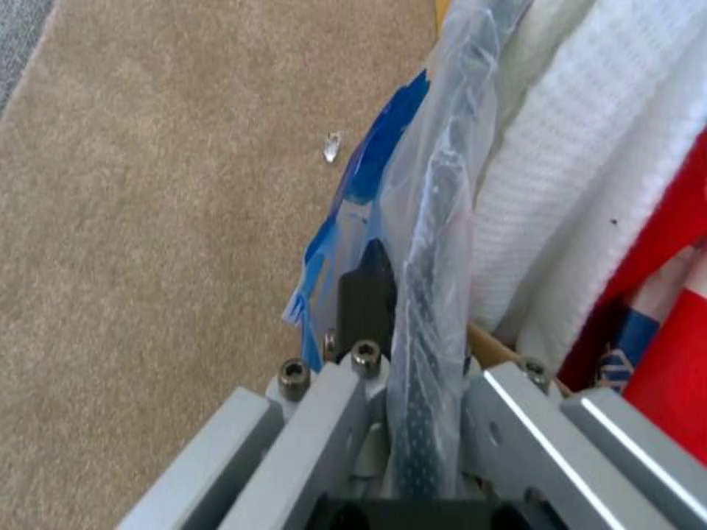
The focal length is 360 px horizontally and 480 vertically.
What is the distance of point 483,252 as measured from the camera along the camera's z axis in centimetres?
12.8

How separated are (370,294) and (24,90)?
0.544m

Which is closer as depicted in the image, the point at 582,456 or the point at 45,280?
the point at 582,456

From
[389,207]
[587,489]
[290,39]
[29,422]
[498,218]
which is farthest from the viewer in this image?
[290,39]

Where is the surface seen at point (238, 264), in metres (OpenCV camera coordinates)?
(-0.132, -0.004, 0.417)

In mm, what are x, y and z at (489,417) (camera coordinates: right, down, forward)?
(33, 27, 87)

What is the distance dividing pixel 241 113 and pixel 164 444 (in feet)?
1.035

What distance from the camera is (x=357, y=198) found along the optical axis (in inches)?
6.82

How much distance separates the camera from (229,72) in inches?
19.62

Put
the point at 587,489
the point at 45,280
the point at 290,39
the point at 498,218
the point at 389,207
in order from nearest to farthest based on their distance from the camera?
the point at 587,489 < the point at 498,218 < the point at 389,207 < the point at 45,280 < the point at 290,39

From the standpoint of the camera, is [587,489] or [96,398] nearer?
[587,489]

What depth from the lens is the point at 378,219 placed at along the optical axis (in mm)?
150

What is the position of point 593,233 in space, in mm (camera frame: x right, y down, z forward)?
(82, -9, 121)

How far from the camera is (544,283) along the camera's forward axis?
0.138 metres

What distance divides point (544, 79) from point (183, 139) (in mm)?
453

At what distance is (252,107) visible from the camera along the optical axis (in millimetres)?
487

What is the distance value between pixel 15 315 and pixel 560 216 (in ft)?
1.567

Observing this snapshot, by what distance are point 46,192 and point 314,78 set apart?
1.134ft

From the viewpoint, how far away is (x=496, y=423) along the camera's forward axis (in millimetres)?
86

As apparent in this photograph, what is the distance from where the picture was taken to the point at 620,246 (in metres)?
0.116

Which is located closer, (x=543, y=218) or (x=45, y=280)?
(x=543, y=218)

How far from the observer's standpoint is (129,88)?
0.464 meters

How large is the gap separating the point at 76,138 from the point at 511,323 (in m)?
0.508
